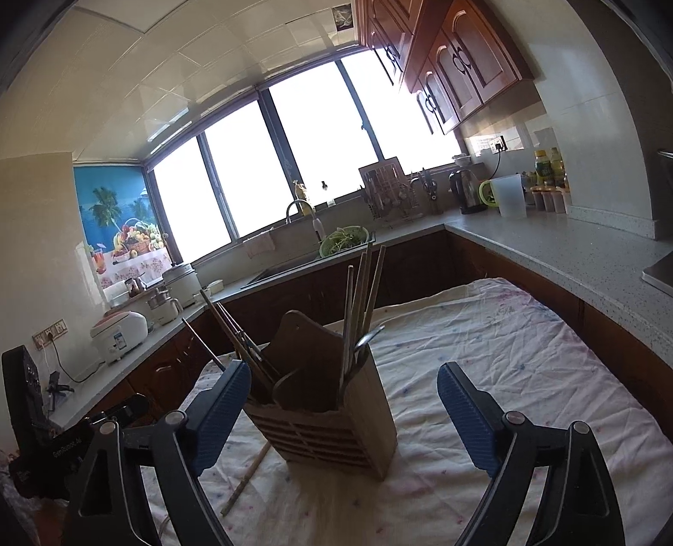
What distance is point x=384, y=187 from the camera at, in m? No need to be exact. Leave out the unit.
1.5
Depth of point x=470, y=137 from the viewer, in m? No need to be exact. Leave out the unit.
1.5
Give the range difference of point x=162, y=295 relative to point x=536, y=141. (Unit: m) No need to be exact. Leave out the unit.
0.5
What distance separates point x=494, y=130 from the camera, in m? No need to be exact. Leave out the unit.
1.1
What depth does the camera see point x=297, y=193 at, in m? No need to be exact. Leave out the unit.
1.7
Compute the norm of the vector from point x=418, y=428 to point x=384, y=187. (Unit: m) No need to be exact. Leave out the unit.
1.4
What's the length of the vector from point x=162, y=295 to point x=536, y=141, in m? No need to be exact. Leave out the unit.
2.1
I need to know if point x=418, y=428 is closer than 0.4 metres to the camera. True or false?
true
